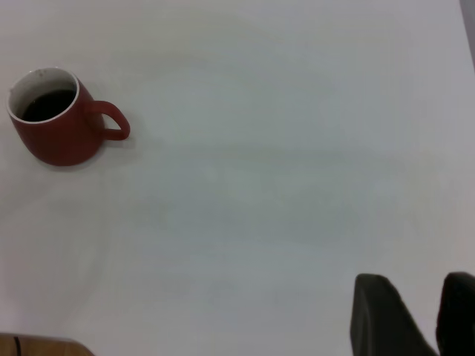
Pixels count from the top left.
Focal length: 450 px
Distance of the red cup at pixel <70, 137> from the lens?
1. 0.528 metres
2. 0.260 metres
1.
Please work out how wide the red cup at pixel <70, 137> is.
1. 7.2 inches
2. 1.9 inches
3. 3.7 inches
3.
